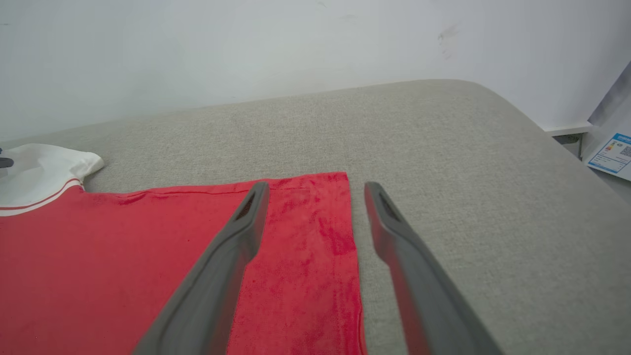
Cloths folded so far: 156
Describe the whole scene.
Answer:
A red cloth lies spread over a grey surface that runs up to a pale wall, with some white material at the left. Two dark gripper fingers reach in from the bottom of the view. At the right edge there is a white object with a blue-and-white label.
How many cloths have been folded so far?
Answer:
156 cloths
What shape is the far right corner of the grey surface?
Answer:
The far right corner of the grey surface is rounded.
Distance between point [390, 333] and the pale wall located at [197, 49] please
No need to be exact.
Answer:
roughly 22 inches
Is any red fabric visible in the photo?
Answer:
Yes, there is red fabric in view.
